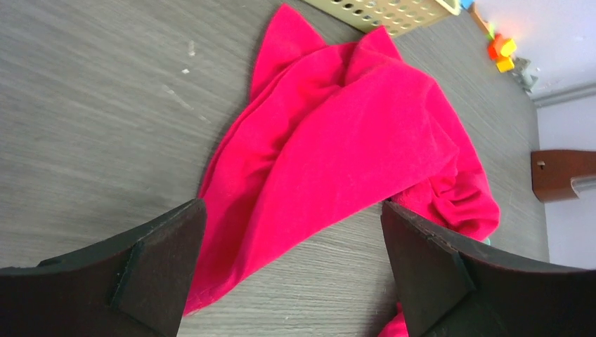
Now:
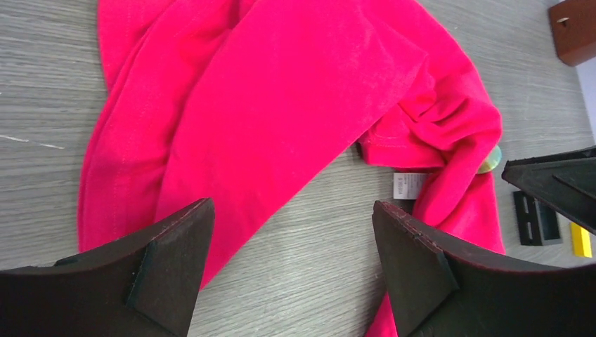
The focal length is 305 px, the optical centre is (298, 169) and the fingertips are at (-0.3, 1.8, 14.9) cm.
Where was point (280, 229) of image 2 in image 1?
[321, 242]
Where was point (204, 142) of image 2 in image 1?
[302, 156]
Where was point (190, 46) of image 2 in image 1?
[307, 87]
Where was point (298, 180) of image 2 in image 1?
[349, 208]
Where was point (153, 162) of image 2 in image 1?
[263, 157]
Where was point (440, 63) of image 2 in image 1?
[462, 160]
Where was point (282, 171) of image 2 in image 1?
[342, 197]
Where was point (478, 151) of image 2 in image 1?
[479, 233]
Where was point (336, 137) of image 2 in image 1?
[384, 186]
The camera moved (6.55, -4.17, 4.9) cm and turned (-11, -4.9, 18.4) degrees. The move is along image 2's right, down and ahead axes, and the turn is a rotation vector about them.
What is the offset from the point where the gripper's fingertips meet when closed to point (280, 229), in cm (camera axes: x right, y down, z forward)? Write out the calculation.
Same point in image 1: (321, 242)
Lens distortion: small
Corrected for the turn = (321, 242) rotated by (11, 4.9, -18.4) degrees = (359, 169)
Parallax in x = 359 − 280 = 79 px
Pixels from centre = 359 − 298 = 61 px
Depth = (focal length × move right − pixels from centre × move ahead) / parallax = (305 × 6.55 − 61 × 4.9) / 79 = (1997.75 − 298.9) / 79 = 1698.85 / 79 = 21.5 cm
Right of the camera = (x − centre x) × depth / focal length = (280 − 298) × 21.5 / 305 = -1.3 cm
Down from the camera = (y − centre y) × depth / focal length = (229 − 169) × 21.5 / 305 = 4.2 cm
From the fingertips = (right, down, depth) − fingertips = (-1.3, 4.2, 21.5) − (-0.3, 1.8, 14.9) = (-1.0, 2.4, 6.6) cm
Would closing now pinch that exact spot? no
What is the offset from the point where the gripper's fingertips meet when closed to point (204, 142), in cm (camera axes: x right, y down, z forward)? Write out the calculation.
Same point in image 1: (302, 156)
Lens distortion: small
Corrected for the turn = (302, 156) rotated by (11, 4.9, -18.4) degrees = (314, 92)
Parallax in x = 314 − 204 = 110 px
Pixels from centre = 314 − 298 = 16 px
Depth = (focal length × move right − pixels from centre × move ahead) / parallax = (305 × 6.55 − 16 × 4.9) / 110 = (1997.75 − 78.4) / 110 = 1919.35 / 110 = 17.4 cm
Right of the camera = (x − centre x) × depth / focal length = (204 − 298) × 17.4 / 305 = -5.4 cm
Down from the camera = (y − centre y) × depth / focal length = (142 − 169) × 17.4 / 305 = -1.5 cm
From the fingertips = (right, down, depth) − fingertips = (-5.4, -1.5, 17.4) − (-0.3, 1.8, 14.9) = (-5.1, -3.3, 2.5) cm
Would closing now pinch that exact spot? no
